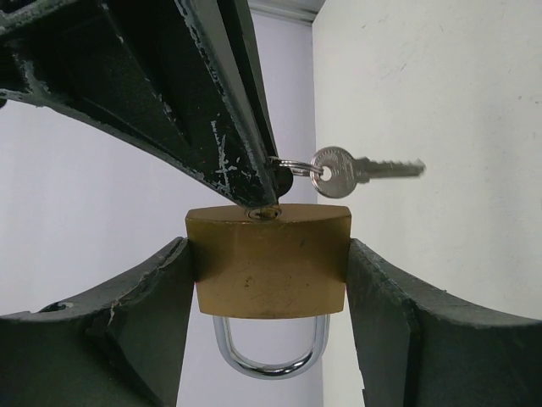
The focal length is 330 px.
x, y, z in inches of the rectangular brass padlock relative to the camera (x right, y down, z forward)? (0.1, 1.0, 5.3)
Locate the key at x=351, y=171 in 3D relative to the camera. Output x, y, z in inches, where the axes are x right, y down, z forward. (1.3, -0.6, 5.4)
